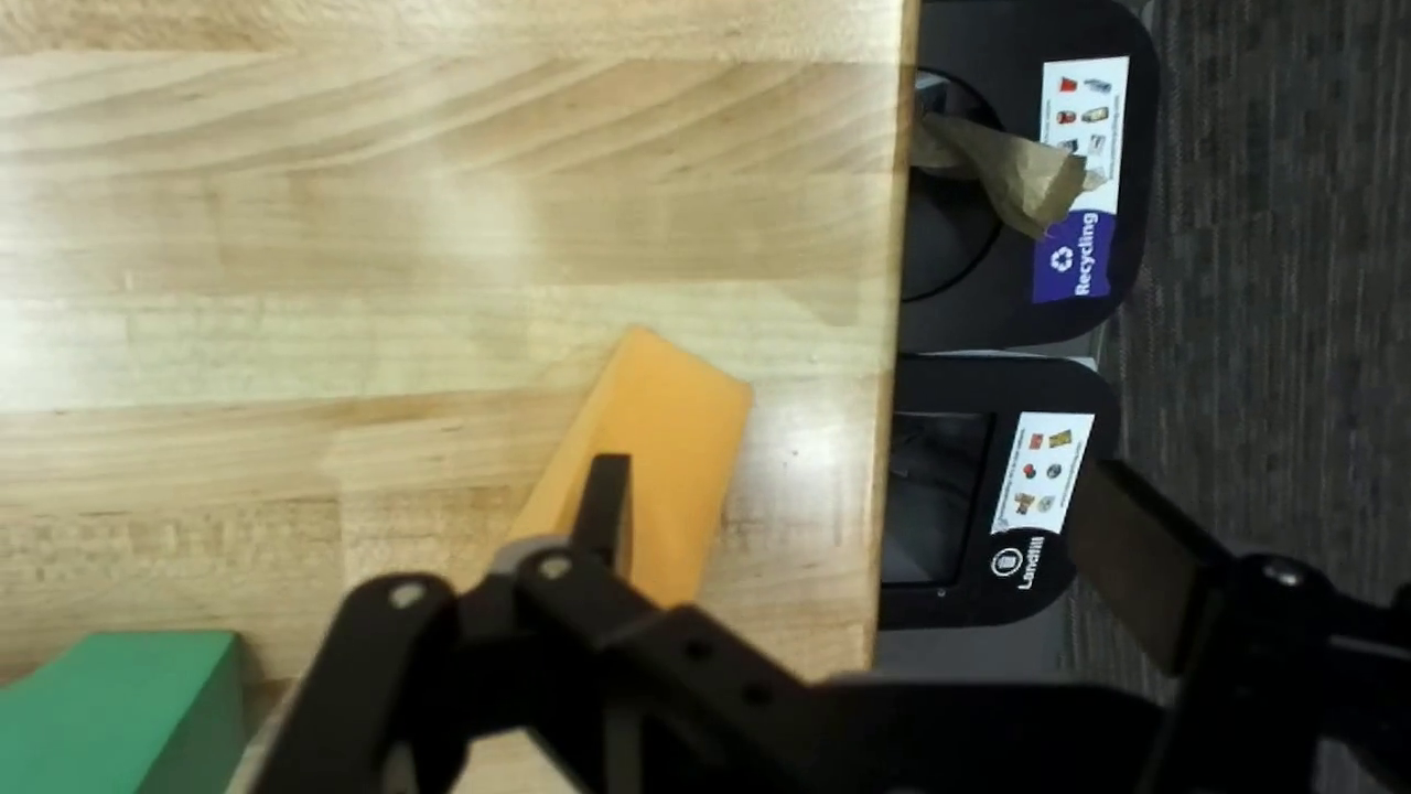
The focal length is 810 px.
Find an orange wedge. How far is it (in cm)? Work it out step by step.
Position in the image: (672, 452)
Edges: (567, 431), (725, 498)
Span in the image = sqrt((725 - 567)^2 + (498 - 431)^2) = 172 px
Physical span ≈ 4.2 cm
Depth = focal length * physical span / span in the image = 810 * 4.2 / 172 = 19.8 cm
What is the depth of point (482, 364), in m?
0.209
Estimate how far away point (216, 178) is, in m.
0.187
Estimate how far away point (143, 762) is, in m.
0.167
